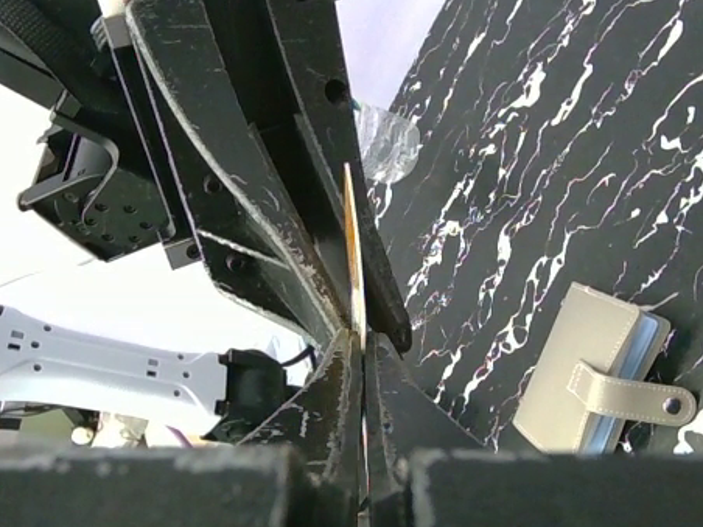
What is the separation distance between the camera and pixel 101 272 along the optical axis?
2.684 ft

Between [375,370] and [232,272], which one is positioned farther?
[232,272]

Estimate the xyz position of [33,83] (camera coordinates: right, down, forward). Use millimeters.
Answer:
(-135, -76, 261)

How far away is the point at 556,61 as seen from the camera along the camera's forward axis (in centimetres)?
49.7

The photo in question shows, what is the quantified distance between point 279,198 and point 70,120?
0.503 ft

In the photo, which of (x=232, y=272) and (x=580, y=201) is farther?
(x=580, y=201)

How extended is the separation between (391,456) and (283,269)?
0.359 ft

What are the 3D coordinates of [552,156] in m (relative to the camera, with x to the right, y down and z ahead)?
(0.157, -0.084, 0.471)

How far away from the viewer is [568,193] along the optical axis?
1.458 feet

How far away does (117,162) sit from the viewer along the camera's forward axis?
28.4cm

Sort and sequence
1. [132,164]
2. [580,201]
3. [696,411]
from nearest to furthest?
1. [132,164]
2. [696,411]
3. [580,201]

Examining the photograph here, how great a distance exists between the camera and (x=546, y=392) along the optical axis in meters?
0.383

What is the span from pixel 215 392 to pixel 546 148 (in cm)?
34.5

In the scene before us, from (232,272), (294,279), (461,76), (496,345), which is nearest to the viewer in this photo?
(294,279)

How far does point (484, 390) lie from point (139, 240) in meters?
0.281

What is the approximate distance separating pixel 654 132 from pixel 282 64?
0.979ft

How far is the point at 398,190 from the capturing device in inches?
26.40

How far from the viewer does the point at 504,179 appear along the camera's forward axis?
1.687 feet

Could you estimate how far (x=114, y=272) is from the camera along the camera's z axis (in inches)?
32.44

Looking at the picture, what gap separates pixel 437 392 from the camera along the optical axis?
0.518 metres

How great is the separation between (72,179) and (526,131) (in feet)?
1.169

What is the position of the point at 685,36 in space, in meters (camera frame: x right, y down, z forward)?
(0.218, -0.149, 0.389)

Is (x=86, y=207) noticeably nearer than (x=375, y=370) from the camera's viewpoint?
No
